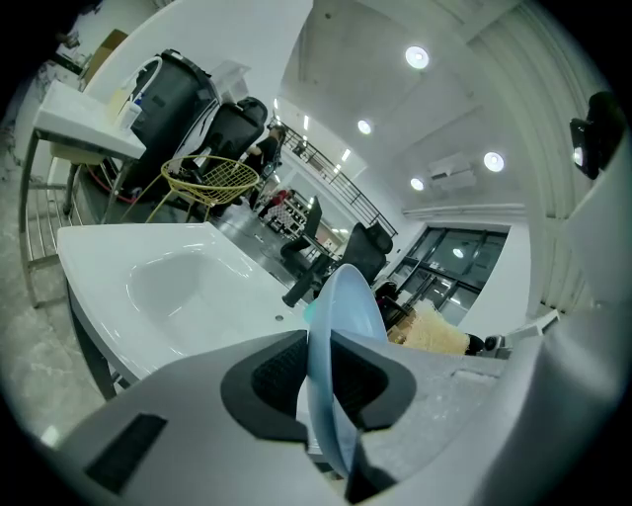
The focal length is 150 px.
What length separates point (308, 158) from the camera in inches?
210.84

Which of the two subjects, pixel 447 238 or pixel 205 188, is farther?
pixel 447 238

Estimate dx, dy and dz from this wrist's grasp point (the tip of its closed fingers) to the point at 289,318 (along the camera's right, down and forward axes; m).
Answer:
(-0.072, 0.119, 0.278)

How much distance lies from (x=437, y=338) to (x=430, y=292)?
4.758 meters

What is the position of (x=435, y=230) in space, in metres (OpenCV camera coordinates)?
(4.540, -0.924, 4.600)

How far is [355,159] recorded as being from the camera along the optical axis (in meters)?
5.372

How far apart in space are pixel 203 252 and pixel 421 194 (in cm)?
678.6

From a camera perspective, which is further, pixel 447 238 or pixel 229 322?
pixel 447 238

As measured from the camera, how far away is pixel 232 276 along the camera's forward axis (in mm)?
356

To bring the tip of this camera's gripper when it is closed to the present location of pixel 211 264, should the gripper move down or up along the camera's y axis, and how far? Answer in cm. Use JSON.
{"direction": "up", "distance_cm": 3.2}

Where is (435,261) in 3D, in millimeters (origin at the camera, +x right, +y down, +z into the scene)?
(3860, 182, 3942)

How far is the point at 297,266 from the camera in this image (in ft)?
4.017

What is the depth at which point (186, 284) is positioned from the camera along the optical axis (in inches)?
10.36

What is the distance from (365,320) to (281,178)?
611.5 cm

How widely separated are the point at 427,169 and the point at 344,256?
558.6 centimetres

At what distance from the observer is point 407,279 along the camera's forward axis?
4.404 meters

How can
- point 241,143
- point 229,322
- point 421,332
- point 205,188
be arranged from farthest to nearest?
point 241,143
point 205,188
point 229,322
point 421,332

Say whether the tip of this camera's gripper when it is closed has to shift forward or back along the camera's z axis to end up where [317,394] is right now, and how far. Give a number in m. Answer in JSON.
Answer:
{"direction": "back", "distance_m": 0.037}

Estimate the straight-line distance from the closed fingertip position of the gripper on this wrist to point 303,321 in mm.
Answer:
326

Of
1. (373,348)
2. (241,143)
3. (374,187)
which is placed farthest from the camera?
(374,187)

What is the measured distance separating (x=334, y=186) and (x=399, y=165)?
9.067 ft

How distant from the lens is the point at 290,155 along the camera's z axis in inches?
196.59

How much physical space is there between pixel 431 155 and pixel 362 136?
2612mm

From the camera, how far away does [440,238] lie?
4.204m

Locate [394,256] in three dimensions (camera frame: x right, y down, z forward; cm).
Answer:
(307.2, 3.1, 526.1)

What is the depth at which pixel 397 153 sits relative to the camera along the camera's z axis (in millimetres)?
4575
